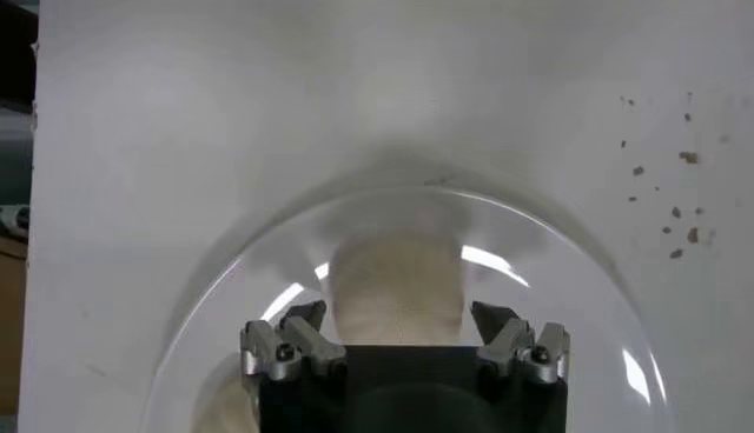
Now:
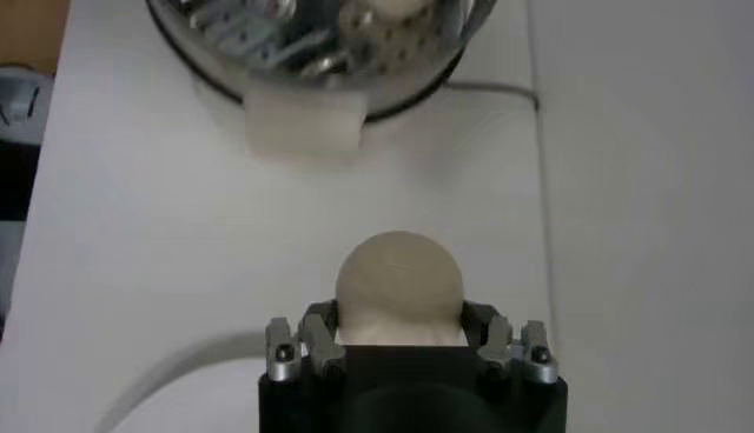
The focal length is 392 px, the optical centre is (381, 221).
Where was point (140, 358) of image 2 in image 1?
[232, 202]
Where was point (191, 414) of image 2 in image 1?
[318, 283]
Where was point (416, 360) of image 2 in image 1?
on the gripper
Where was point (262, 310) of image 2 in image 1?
[407, 130]
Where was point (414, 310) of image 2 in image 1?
moved
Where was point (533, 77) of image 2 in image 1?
out of view
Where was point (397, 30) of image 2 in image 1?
out of view
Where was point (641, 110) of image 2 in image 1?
out of view
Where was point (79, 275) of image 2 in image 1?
[130, 80]
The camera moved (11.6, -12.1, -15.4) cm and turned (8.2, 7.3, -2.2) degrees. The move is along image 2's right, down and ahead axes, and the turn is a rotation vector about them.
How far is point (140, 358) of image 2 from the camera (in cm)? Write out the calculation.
Same point in image 1: (232, 202)
Lens distortion: small
With the camera's turn undone = (232, 202) rotated by (-8.2, -7.3, 2.2) degrees = (171, 252)
Parallax in y = 252 - 358 = -106 px
Pixels from centre = 252 - 221 = 31 px
Depth = (focal length * move down - pixels from centre * move ahead) / parallax = (392 * (-12.1) - 31 * (-15.4)) / (-106) = (-4743.2 - (-477.4)) / (-106) = -4265.8 / (-106) = 40.2 cm
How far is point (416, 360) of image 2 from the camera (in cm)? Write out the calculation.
Same point in image 1: it moves with the camera, so can't triangulate
Depth by eye ~ 15.8 cm
